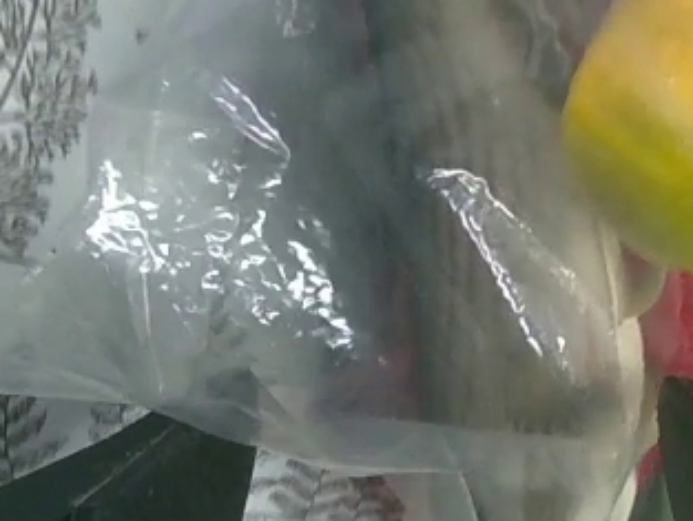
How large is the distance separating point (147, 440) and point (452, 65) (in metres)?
0.072

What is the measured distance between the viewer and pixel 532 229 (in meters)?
0.137

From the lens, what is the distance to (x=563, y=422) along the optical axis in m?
0.144

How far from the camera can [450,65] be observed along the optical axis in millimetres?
137

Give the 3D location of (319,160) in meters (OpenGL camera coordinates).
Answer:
(-0.004, 0.016, -0.142)

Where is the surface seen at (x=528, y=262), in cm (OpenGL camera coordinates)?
(2.9, 0.0, -13.6)

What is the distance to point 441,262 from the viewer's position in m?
0.137

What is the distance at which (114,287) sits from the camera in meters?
0.134

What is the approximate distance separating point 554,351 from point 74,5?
0.090 meters

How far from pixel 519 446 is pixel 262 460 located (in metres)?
0.063

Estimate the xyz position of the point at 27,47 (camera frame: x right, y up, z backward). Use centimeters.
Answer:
(-4.4, 3.0, -13.0)

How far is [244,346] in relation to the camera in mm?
138

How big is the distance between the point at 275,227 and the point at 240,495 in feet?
0.143

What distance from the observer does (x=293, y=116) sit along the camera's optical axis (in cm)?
14.3

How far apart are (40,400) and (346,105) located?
2.67 inches

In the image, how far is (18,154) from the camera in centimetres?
13.3

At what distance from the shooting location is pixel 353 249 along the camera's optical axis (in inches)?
5.59

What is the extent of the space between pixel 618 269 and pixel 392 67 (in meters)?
0.050
